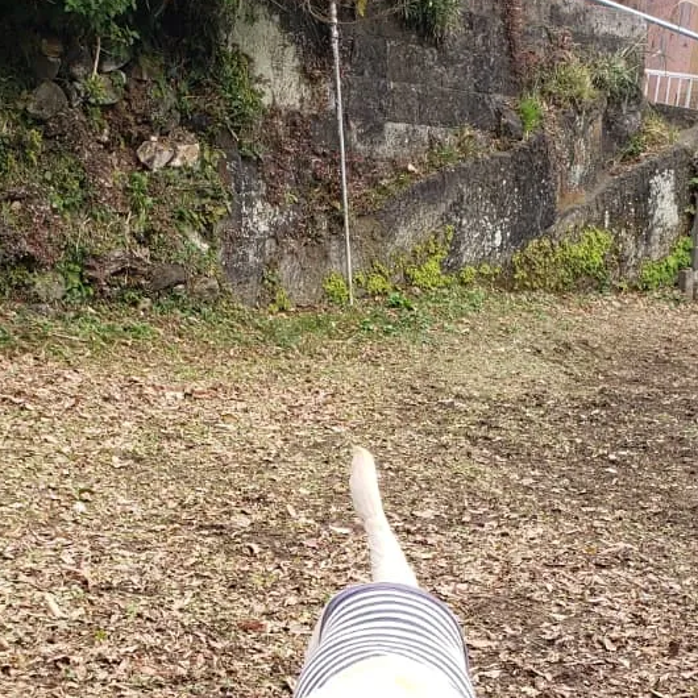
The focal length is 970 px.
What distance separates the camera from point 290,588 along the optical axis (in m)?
3.77

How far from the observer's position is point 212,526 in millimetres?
4177

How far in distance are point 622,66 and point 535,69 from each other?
43.6 inches

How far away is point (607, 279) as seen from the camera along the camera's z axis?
9.22 meters

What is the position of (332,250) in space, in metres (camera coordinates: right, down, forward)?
(-0.14, -0.77, 7.63)

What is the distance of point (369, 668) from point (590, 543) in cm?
281

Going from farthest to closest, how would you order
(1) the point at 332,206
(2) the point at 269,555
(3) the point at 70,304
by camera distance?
(1) the point at 332,206
(3) the point at 70,304
(2) the point at 269,555

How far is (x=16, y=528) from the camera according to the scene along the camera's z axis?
3808 millimetres

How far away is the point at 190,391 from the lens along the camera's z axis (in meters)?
5.62

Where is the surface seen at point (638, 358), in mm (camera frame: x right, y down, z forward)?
(2085, 66, 7448)

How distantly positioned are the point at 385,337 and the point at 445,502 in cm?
253

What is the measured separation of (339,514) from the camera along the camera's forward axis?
14.5 ft

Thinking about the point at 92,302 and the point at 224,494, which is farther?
the point at 92,302

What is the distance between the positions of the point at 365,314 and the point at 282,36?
87.1 inches

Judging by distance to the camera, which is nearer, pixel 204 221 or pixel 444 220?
pixel 204 221

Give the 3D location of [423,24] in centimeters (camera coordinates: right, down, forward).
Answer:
(60, -269, 809)

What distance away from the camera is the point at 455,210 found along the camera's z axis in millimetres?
8231

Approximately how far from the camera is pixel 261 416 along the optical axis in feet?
18.0

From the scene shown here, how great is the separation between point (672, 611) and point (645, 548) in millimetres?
555

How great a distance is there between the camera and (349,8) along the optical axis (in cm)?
761

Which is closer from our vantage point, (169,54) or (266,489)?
(266,489)

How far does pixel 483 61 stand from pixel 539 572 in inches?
220

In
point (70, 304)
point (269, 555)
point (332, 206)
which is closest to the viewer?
point (269, 555)
